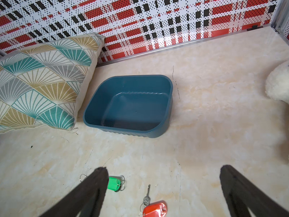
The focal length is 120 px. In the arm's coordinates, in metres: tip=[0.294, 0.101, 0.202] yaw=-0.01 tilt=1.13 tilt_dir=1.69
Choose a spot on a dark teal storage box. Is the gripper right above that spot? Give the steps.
Dark teal storage box: pixel (130, 132)
Where the gripper would land: (186, 194)
Offset right in the picture ~ -0.107 m
Offset up in the picture ~ 0.105 m
Picture right, in the arm's axes = (cos(yaw), sin(yaw)) = (cos(-0.01), sin(-0.01)) = (1.000, -0.010)
Picture up, in the arm's axes = (-sin(yaw), cos(yaw)) = (0.010, 1.000)
Move = offset right * picture right + offset up * picture up = -0.107 * (1.000, -0.010) + 0.105 * (0.010, 1.000) = (-0.106, 0.106) m
Goal = tip + move = (0.294, 0.101) + (-0.106, 0.106) = (0.188, 0.207) m
Length of the move = sqrt((-0.106)**2 + 0.106**2) = 0.150 m
Lined up (within 0.02 m)? 0.150 >= 0.02, so no
